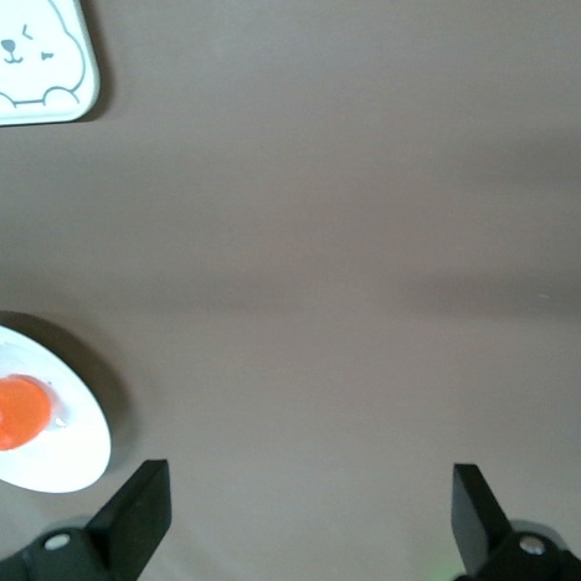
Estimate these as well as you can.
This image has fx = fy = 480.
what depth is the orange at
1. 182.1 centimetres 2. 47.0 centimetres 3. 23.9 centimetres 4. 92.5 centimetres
2. 47.0 centimetres
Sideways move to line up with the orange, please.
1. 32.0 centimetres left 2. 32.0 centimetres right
1. 32.0 centimetres left
